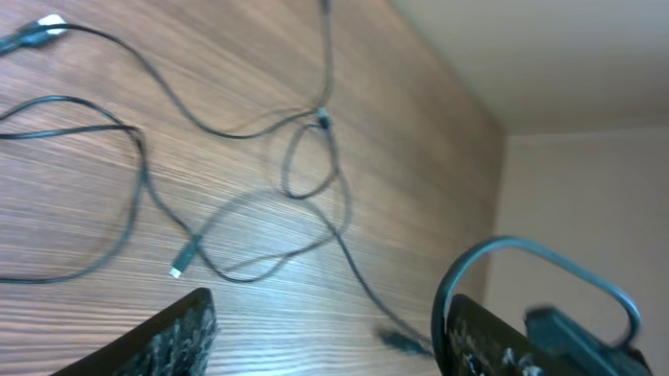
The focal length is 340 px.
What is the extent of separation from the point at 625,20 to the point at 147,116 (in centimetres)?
67.2

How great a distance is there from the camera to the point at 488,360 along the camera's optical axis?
7.6 centimetres

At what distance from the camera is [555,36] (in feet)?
1.864

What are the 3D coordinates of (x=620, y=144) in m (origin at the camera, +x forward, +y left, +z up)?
(0.768, -0.654, 0.102)

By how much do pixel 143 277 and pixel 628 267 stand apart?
887 millimetres

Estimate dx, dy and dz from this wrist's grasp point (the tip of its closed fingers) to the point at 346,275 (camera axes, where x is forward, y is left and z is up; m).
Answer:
(0.414, -0.018, -0.096)

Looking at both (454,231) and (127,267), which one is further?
(454,231)

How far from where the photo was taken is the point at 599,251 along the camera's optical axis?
0.741 metres

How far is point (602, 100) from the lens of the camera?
2.311ft

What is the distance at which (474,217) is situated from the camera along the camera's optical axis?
0.814 m

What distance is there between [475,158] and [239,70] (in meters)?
0.618

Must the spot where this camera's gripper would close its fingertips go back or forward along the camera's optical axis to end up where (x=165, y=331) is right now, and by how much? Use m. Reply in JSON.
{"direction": "back", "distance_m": 0.023}

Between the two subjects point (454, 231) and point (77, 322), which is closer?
point (77, 322)

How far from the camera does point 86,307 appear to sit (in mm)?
285

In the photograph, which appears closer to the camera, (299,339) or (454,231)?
(299,339)

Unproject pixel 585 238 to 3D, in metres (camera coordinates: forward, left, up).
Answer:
(0.765, -0.572, -0.114)

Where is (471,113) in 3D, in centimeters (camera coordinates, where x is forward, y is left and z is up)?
(78.7, -31.9, 17.6)

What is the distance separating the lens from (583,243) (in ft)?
2.511

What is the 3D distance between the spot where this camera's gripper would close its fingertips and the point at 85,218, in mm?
282

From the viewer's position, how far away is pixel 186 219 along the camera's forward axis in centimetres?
34.2

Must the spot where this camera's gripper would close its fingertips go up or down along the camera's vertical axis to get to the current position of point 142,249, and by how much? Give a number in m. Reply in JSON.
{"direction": "down", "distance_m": 0.023}

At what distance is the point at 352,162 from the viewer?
51.1 centimetres

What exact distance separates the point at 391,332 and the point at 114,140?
1.677 feet

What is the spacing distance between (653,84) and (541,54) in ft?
0.720

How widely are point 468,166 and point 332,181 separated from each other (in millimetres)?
434

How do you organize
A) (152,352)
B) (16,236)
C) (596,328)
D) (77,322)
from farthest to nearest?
1. (596,328)
2. (77,322)
3. (16,236)
4. (152,352)

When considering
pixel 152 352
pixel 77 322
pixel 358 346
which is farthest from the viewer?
pixel 358 346
